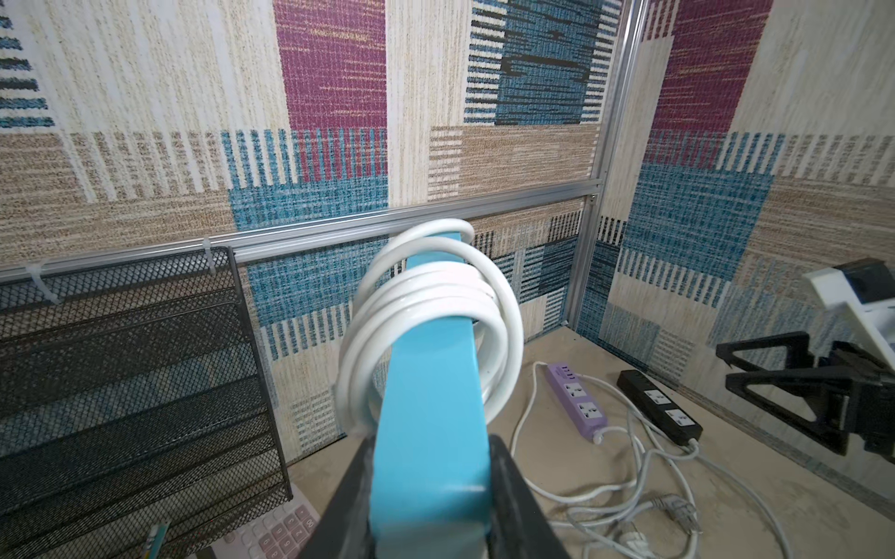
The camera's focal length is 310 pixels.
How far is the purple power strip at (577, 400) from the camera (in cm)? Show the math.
Physical span ≈ 15.0 cm
Edge pixels: (554, 364), (596, 429)
Span in the image = √((596 - 554)² + (429 - 364)²) = 77 px
Distance = focal length · physical span / span in the image = 310 · 15.0 / 77 = 60.4 cm
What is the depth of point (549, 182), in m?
0.69
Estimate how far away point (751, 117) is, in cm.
54.1
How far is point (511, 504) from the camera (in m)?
0.07
